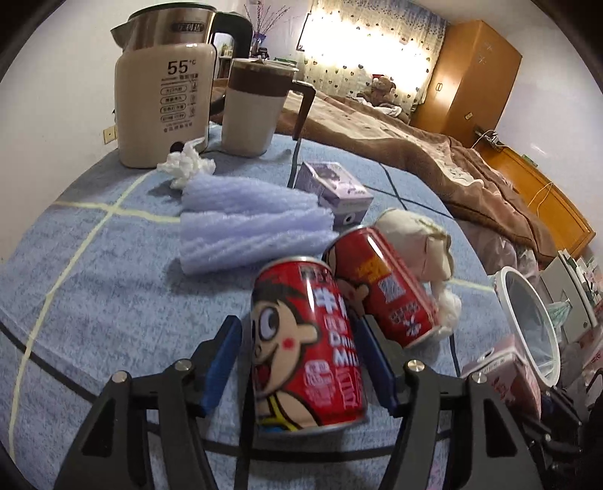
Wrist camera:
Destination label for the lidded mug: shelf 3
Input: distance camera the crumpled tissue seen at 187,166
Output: Seen from the camera, the crumpled tissue seen at 187,166 lies at a depth of 0.189 meters.
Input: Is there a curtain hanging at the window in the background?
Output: Yes, a patterned curtain hangs at the window.
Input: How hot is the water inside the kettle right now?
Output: Can't tell from the photo.
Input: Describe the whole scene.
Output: A table with a blue cloth holds two red cans, a lilac foam bundle, a small box, crumpled white items, a kettle and a lidded mug. Black gripper jaws reach in from the bottom, on either side of the nearer can. Behind the table are a bed with brown bedding, a bright curtained window and a wooden wardrobe.
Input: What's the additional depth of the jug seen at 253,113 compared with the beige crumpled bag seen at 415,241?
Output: From the viewpoint, the jug seen at 253,113 is farther than the beige crumpled bag seen at 415,241 by approximately 0.095 meters.
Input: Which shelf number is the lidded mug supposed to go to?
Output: The lidded mug should go to shelf 3.
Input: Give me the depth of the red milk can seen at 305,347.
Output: The red milk can seen at 305,347 appears at a camera distance of 0.088 meters.
